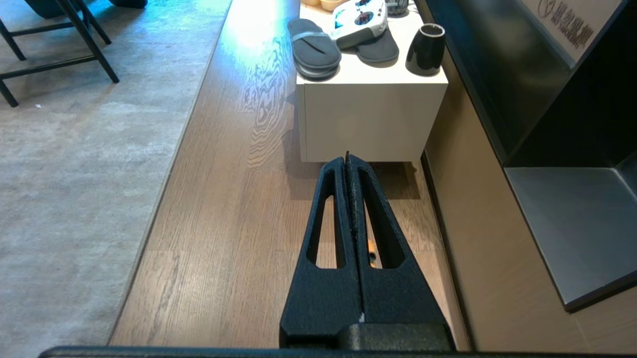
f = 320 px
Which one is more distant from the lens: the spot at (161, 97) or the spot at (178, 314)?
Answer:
the spot at (161, 97)
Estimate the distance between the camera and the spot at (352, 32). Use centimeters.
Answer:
84.3 cm
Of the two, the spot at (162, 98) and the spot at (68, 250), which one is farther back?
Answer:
the spot at (162, 98)
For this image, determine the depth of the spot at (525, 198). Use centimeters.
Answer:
62.7 cm
